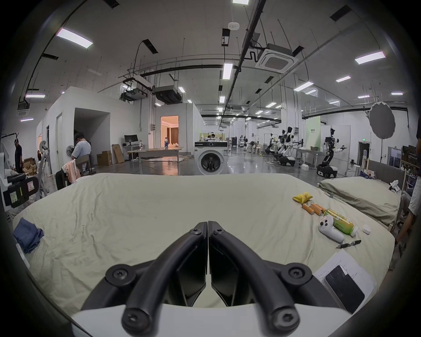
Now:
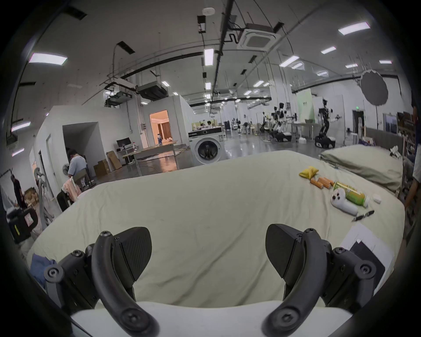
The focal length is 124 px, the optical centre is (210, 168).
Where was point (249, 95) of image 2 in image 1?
[260, 114]
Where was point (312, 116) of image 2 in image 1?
[318, 144]
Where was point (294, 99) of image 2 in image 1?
[303, 125]
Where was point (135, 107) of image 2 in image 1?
[148, 106]
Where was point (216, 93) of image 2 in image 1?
[229, 108]
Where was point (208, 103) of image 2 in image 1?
[219, 116]
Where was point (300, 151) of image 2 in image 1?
[301, 177]
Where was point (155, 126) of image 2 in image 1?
[164, 129]
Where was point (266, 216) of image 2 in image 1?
[251, 232]
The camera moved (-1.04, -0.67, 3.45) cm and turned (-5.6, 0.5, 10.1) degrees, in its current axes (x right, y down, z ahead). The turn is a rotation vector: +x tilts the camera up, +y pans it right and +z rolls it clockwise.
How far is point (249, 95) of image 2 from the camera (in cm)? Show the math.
Same point in image 1: (260, 114)
Lens distortion: too large to triangulate
Depth ~ 731.6 cm
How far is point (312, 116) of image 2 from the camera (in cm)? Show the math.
Same point in image 1: (318, 144)
Lens distortion: too large to triangulate
Depth ~ 340.5 cm
